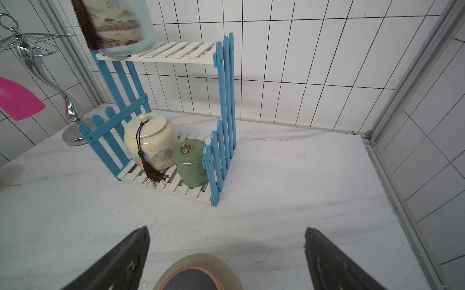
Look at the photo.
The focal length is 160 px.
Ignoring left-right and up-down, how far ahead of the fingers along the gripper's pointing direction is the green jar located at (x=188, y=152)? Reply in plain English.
The green jar located at (x=188, y=152) lies ahead of the gripper tips, along the gripper axis, by 0.251 meters.
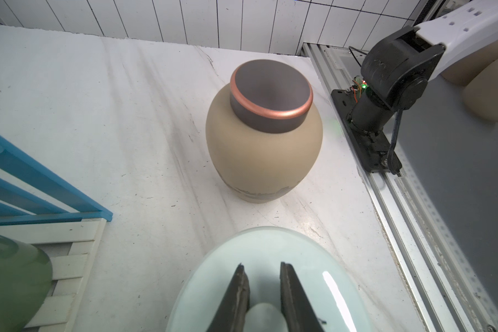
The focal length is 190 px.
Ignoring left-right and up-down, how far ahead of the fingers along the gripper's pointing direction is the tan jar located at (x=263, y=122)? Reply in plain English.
The tan jar located at (x=263, y=122) lies ahead of the gripper tips, along the gripper axis, by 0.074 meters.
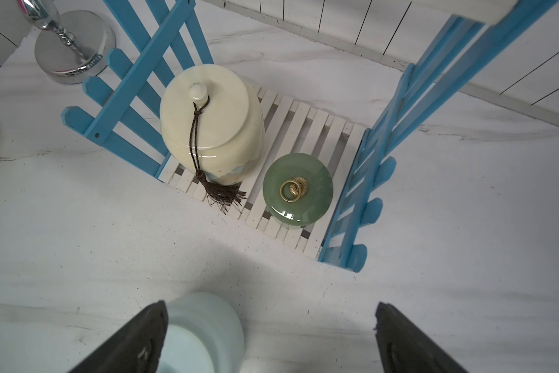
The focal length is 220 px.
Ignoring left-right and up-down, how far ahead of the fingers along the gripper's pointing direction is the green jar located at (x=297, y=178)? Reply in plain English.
The green jar located at (x=297, y=178) lies ahead of the gripper tips, along the gripper axis, by 0.163 meters.
